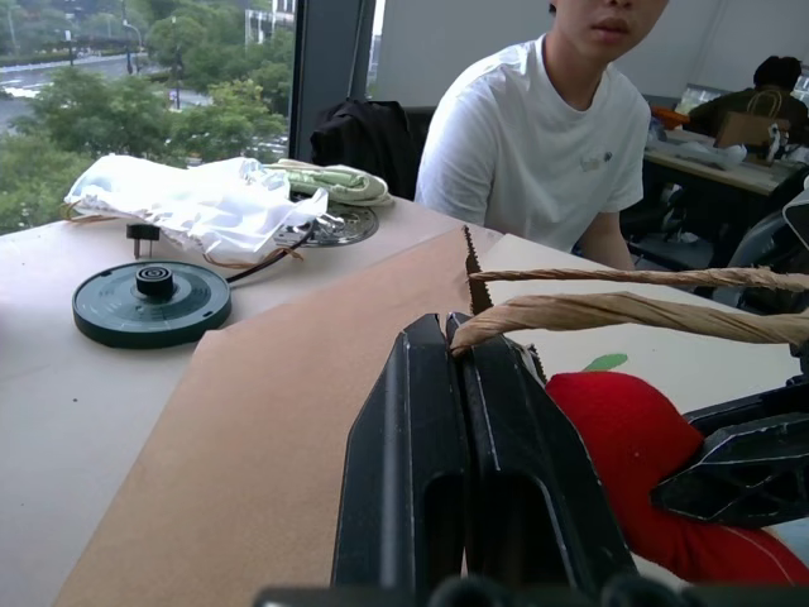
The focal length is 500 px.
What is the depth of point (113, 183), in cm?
56.6
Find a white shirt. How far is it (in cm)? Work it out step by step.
Pixel: (558, 125)
Opposite edges: (437, 110), (641, 171)
Apparent size = sqrt((641 - 437)**2 + (171 - 110)**2) = 213 px
Physical size ~ 39.2 cm
Depth = focal length * physical size / apparent size = 500 * 39.2 / 213 = 92.0 cm
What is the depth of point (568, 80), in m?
0.809
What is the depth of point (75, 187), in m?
0.572
